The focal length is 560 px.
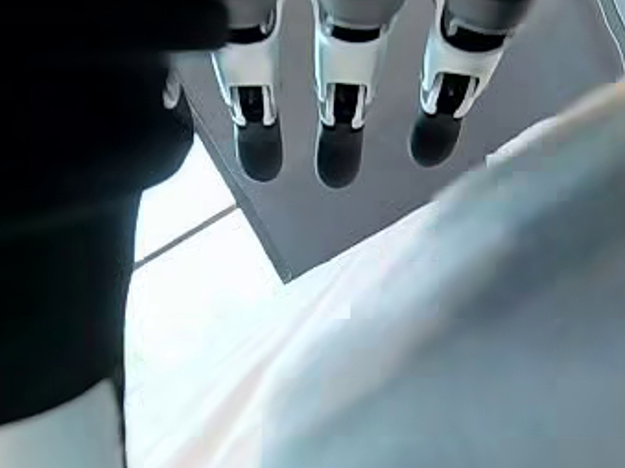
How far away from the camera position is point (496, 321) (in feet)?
0.591

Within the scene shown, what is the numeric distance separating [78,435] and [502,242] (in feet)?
0.588

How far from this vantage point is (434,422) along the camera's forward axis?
0.161 metres

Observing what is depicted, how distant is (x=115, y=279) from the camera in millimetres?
62

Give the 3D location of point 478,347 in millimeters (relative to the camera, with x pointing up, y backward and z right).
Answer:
(-36, -175, 53)

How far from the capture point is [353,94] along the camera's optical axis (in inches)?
6.54

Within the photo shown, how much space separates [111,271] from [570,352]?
0.132 m

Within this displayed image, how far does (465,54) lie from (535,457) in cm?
10.2

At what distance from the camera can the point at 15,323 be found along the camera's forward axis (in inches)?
2.16

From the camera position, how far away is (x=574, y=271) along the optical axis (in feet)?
0.585

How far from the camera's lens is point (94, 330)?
6.1cm

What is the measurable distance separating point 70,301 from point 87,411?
0.048 feet

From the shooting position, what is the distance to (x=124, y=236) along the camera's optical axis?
6.2cm

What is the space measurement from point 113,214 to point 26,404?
0.023 meters

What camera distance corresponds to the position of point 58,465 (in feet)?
0.202

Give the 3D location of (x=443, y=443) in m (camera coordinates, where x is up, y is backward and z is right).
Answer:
(-0.059, -0.152, 0.037)

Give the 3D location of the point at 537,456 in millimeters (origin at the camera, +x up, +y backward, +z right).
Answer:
(-54, -131, 55)
